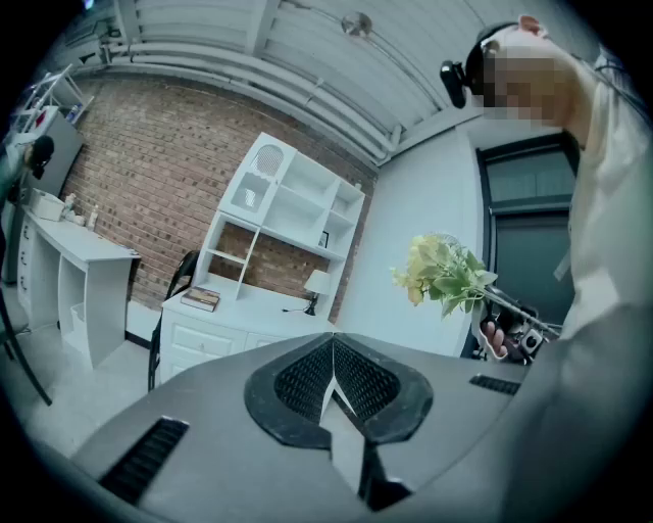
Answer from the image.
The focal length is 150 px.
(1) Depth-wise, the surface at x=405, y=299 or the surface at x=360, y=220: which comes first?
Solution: surface at x=405, y=299
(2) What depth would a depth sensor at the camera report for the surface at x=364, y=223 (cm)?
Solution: 166.8
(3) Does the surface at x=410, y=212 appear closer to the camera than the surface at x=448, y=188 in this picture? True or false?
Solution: false
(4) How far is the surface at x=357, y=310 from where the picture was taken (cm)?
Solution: 133.7
